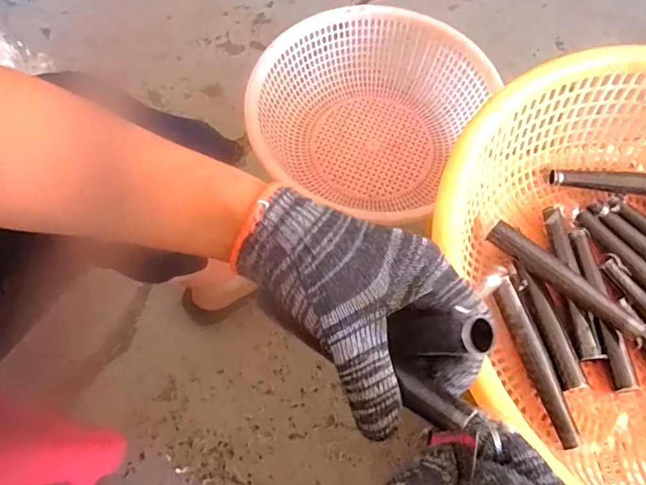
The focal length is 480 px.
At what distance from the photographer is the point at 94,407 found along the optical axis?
701mm

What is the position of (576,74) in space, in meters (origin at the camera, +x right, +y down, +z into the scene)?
(0.222, -0.147, 0.403)

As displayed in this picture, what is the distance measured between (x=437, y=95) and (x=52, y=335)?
0.738 m

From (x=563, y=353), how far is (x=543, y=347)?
0.019 meters

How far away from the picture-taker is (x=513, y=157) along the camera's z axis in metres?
0.448

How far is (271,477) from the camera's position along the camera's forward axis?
65.7 cm

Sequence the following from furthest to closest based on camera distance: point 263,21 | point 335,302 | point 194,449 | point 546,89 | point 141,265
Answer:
point 263,21 > point 194,449 > point 141,265 > point 546,89 > point 335,302

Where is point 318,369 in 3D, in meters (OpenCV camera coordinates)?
(-0.005, 0.187, 0.716)

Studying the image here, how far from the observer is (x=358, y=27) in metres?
0.832

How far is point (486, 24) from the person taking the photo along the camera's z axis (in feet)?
3.179

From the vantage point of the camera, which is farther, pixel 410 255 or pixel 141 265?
pixel 141 265

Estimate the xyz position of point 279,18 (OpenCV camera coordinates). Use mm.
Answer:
(-88, -459, 982)

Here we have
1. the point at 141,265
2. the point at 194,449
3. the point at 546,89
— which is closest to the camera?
the point at 546,89

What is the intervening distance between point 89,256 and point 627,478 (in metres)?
0.486

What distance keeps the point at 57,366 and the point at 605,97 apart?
0.779 metres

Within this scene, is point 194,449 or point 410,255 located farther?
point 194,449

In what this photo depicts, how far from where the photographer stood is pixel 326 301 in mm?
223

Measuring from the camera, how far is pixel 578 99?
0.429 metres

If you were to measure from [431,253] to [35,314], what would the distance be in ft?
1.153

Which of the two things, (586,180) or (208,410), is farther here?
(208,410)

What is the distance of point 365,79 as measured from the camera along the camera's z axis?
0.887 m

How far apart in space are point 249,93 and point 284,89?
8.9cm

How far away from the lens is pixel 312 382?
708 millimetres
